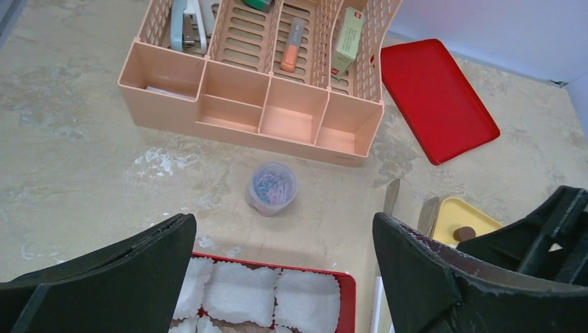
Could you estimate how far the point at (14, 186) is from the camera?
0.330 m
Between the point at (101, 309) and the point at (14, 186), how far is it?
0.368 m
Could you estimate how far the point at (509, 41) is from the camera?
0.652 m
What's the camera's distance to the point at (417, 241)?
0.102 m
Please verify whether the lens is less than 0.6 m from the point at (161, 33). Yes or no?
Yes
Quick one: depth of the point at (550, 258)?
0.256 m
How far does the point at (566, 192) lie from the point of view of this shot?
0.253 m
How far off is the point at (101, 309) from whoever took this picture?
0.077 m
